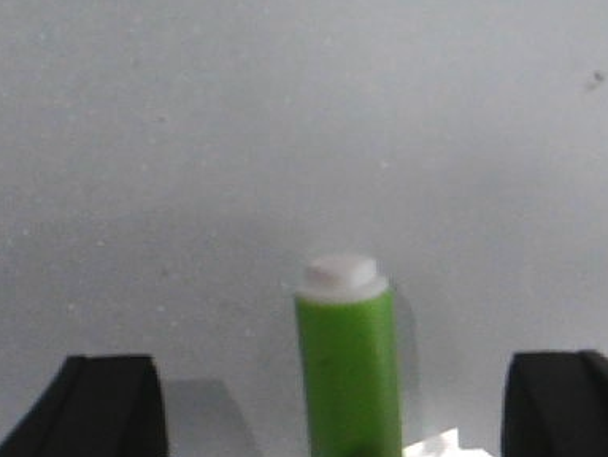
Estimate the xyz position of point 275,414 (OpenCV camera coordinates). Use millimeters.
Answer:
(-5, 33, 139)

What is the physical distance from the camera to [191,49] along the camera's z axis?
13.0 centimetres

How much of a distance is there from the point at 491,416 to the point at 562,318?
0.02 meters

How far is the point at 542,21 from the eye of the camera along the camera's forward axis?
0.13 meters

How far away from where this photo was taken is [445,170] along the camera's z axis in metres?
0.13

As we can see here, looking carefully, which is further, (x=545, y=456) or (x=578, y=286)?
(x=578, y=286)

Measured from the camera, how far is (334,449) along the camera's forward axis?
129 millimetres

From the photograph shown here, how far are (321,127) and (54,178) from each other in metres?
0.05

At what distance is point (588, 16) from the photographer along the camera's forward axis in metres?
0.13

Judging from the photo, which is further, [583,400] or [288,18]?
[288,18]

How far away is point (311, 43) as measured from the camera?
0.428ft

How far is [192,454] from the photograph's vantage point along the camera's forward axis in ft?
0.46

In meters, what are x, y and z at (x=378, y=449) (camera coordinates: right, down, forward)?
(0.012, 0.036, 0.129)

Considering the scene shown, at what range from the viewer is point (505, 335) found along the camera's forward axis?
13.8 cm

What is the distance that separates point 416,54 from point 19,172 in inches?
2.75

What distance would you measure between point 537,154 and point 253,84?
0.05 m

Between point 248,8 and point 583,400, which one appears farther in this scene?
point 248,8

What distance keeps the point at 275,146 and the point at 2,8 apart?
50 mm

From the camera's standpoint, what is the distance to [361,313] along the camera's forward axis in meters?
0.13

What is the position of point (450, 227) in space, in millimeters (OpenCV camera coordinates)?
(25, 0, 135)

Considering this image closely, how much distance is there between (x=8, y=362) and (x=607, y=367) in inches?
3.81
